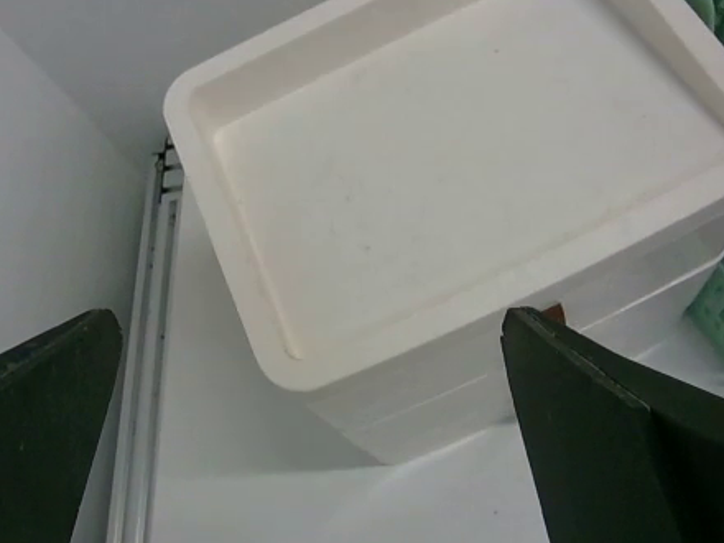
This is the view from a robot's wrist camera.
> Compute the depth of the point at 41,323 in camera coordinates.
59.6 cm
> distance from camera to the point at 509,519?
48.4 cm
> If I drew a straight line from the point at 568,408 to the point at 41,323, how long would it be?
59.1 cm
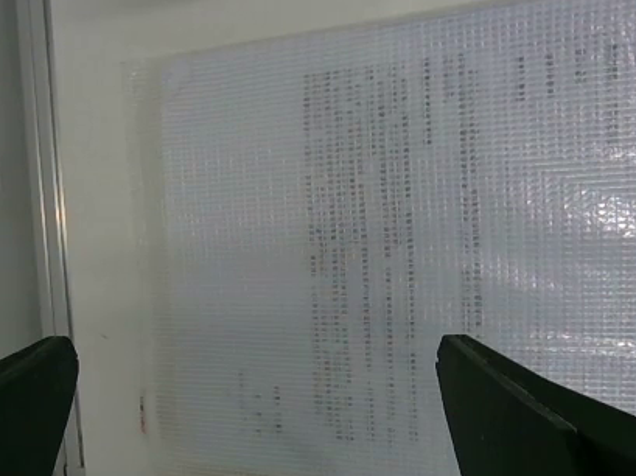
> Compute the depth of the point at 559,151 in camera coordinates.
25.5 cm
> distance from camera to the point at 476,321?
26.6 cm
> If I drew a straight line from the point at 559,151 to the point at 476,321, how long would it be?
7.7 cm
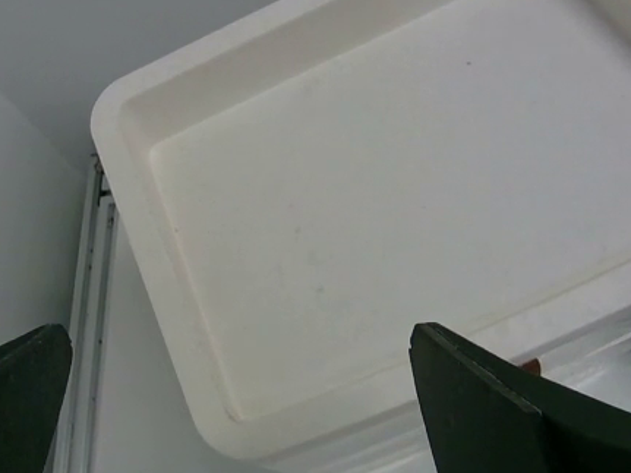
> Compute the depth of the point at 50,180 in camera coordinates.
65.6 cm
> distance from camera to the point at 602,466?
6.9 cm
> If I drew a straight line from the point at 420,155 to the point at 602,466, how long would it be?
22.0 cm
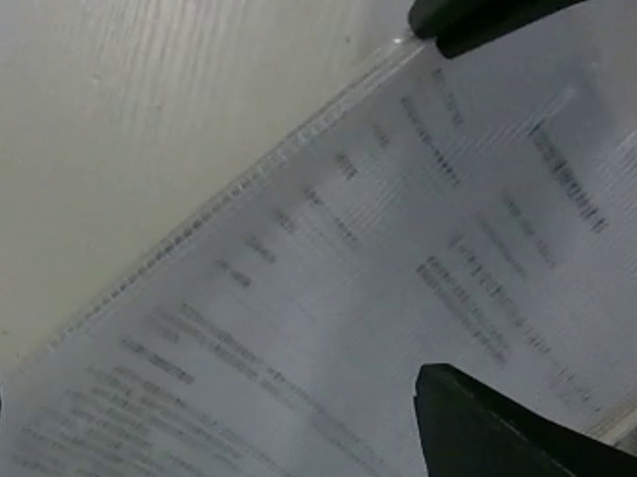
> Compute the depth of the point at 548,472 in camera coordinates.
9.1 cm
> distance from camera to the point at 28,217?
27.2 cm
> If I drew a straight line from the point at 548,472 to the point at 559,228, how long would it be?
20.5 cm
